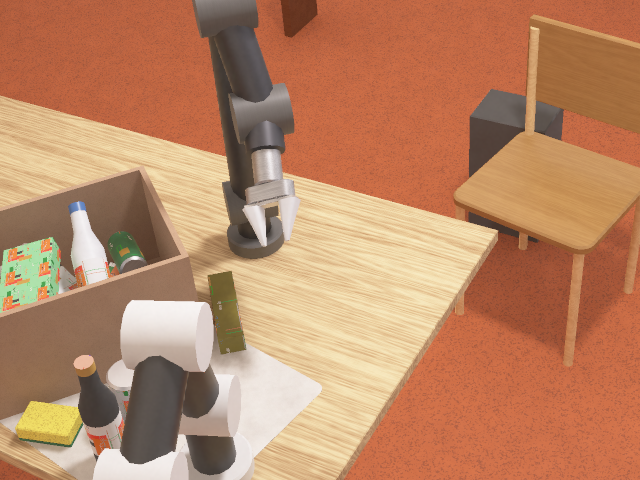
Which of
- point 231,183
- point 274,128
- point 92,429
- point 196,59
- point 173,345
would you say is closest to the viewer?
point 173,345

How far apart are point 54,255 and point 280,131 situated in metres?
0.47

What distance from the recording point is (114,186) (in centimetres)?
194.9

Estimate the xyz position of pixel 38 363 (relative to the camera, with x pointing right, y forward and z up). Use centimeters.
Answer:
(-47.7, 174.7, -20.9)

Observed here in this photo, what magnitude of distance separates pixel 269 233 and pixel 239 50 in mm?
485

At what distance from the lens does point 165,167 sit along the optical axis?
2336 mm

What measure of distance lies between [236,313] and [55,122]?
90.8 cm

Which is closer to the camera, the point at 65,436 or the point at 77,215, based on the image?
the point at 65,436

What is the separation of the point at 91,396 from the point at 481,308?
6.167ft

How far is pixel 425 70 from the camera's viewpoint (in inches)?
172.63

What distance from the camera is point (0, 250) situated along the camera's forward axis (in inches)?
76.09

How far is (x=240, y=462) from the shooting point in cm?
162.9

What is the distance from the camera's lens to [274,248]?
2062 millimetres

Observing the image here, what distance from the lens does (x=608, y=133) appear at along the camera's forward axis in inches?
154.38

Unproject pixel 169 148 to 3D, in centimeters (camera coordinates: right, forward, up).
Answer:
(-34.9, 239.4, 21.2)

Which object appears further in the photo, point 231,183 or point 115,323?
point 231,183

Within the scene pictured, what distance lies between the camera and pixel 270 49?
463.4 cm
